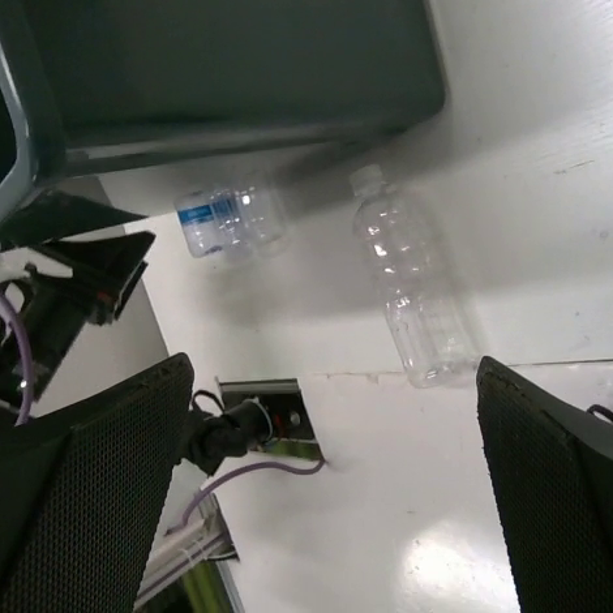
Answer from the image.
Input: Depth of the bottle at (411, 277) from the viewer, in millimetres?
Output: 489 mm.
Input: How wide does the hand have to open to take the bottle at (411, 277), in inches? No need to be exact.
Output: 3 in.
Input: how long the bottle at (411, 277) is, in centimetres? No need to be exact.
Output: 22 cm.
